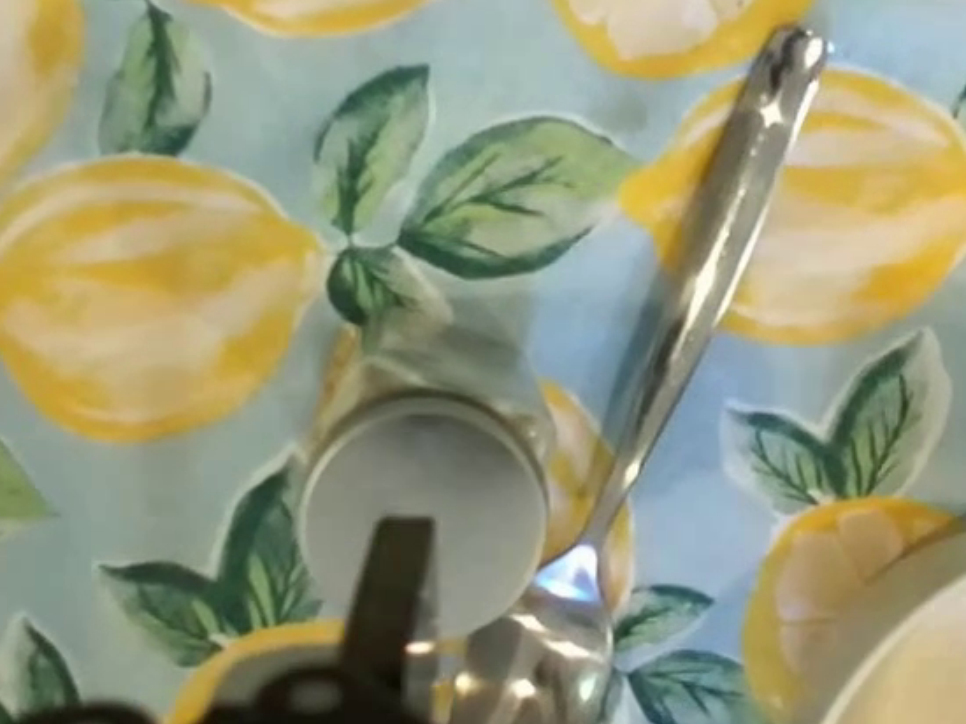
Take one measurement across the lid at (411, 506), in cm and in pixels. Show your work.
Real size ≈ 4.2 cm
Opposite edges: (306, 478), (544, 541)
Apparent size = √((544 − 306)² + (541 − 478)²) = 246 px
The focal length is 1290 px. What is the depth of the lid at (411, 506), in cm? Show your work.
Depth = focal length × real size ÷ apparent size = 1290 × 4.2 ÷ 246 = 22.0 cm
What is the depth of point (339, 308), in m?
0.312
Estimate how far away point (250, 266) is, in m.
0.308
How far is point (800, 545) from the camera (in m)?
0.336
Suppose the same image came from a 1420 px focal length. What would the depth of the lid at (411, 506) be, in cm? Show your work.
Depth = focal length × real size ÷ apparent size = 1420 × 4.2 ÷ 246 = 24.2 cm
